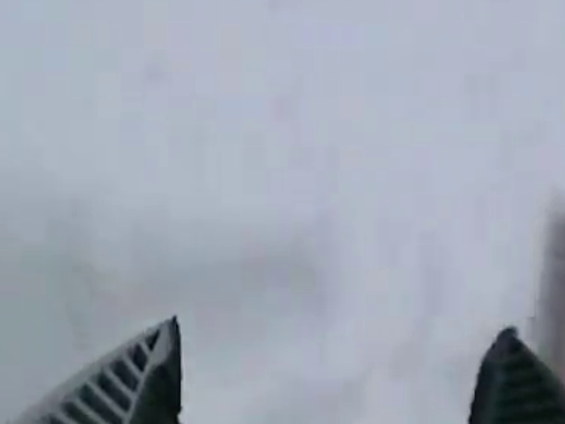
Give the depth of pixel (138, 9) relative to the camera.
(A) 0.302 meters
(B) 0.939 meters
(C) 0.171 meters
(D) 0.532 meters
(C)
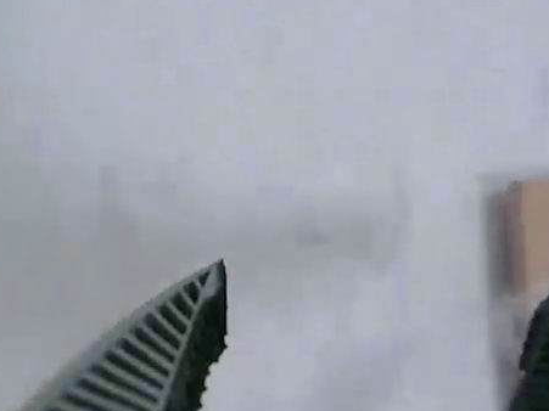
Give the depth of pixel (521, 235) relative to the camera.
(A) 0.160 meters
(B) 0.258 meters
(A)
